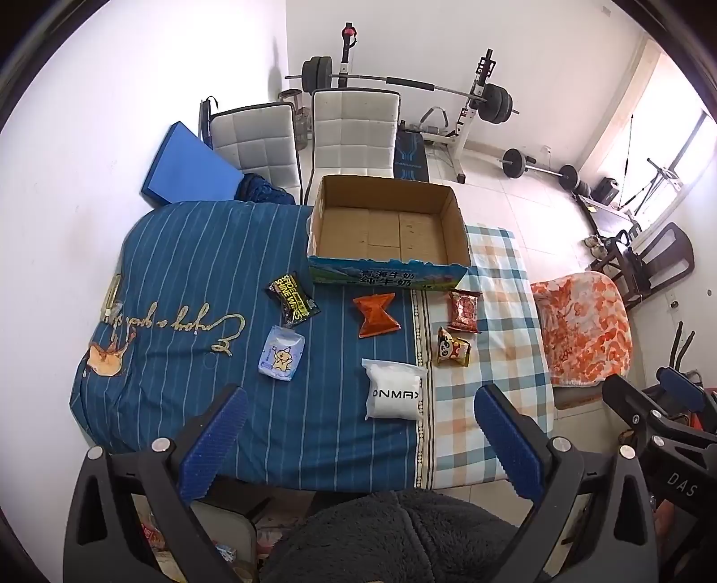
From the camera, how far is point (395, 110)?
1: 80 cm
2: 45 cm
1
Find the real distance, not the image one, between point (537, 107) and point (532, 182).
1: 25 cm
2: 15 cm
3: 42 cm
4: 71 cm
4
How much distance separates the camera from point (532, 182)?
1: 194 cm
2: 111 cm
1
Which object has the greater depth, point (241, 204) or point (537, 107)?
1: point (241, 204)
2: point (537, 107)
2
What's the distance from my viewpoint to point (285, 354)?
1: 45 cm
2: 97 cm
3: 66 cm
1
How much distance separates the camera from point (387, 298)?
1: 80 cm
2: 126 cm
3: 51 cm
4: 33 cm
3
Estimate the distance that separates point (285, 354) and point (241, 204).
1: 20 cm
2: 39 cm
3: 11 cm
2
Estimate the distance that separates point (396, 381) and point (387, 298).
1: 5 cm
2: 9 cm
3: 16 cm
3
